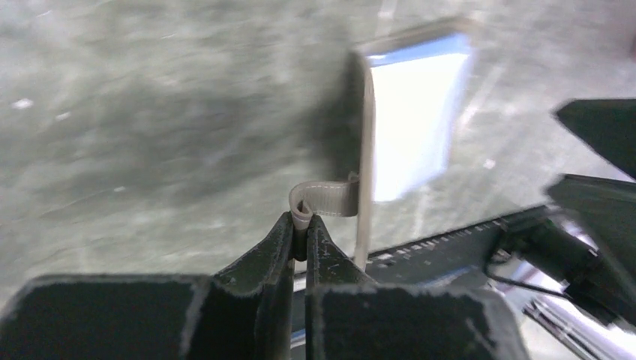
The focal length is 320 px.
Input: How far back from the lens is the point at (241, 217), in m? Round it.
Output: The depth is 0.18 metres.
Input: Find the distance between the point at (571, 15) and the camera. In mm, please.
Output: Estimated at 254 millimetres.
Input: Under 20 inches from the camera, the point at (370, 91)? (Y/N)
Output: Y
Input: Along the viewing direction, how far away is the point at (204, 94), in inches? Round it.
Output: Estimated at 5 inches.
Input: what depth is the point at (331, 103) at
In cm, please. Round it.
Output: Close to 17 centimetres.
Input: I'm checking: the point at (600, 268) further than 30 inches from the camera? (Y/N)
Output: N
